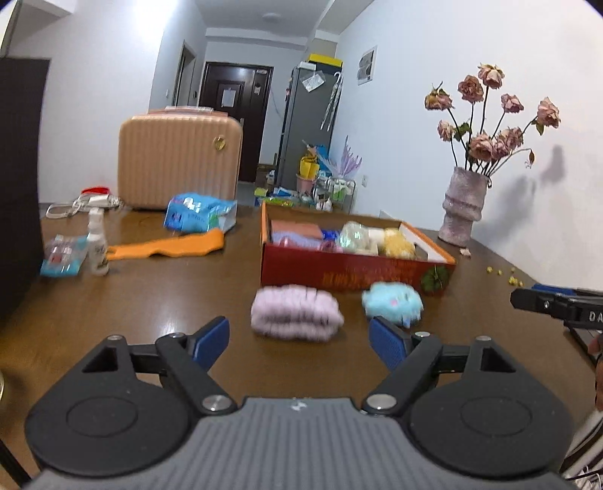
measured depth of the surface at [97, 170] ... 2.3m
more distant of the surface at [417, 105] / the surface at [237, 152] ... the surface at [417, 105]
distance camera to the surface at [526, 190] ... 0.7m
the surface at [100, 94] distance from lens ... 2.0m
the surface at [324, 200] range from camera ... 2.4m
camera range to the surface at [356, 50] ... 2.3m
